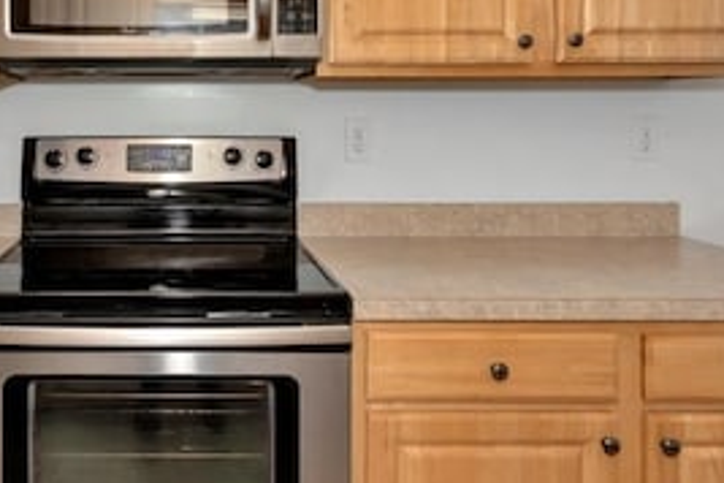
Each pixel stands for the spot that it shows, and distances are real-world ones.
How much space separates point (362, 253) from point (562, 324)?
570mm

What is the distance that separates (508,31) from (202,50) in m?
0.70

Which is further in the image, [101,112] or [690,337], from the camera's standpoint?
[101,112]

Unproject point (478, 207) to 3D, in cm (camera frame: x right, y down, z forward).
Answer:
(30, -10, 271)

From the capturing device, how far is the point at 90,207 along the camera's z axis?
2.45m

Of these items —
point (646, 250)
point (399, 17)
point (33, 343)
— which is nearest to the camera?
point (33, 343)

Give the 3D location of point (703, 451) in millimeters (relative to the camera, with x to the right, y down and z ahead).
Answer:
(629, 387, 2062)

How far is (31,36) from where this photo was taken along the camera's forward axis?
2020mm

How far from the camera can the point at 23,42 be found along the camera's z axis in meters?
2.02

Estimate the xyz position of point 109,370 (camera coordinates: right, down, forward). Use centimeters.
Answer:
(-48, 25, 183)

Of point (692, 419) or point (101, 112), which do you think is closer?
point (692, 419)

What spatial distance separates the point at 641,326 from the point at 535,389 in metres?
0.24

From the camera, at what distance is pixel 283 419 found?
1928 mm

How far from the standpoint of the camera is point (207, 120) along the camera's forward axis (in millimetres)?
2552

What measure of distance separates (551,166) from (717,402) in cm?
88

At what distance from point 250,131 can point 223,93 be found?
127 millimetres

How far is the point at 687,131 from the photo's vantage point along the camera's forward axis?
9.28 ft

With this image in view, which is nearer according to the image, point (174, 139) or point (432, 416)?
point (432, 416)

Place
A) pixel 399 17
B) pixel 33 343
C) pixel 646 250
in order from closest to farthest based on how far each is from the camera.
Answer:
pixel 33 343 < pixel 399 17 < pixel 646 250

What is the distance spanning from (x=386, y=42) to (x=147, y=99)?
70 centimetres

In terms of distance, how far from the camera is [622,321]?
201 cm

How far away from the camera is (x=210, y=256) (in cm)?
231

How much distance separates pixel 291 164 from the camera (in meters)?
2.55
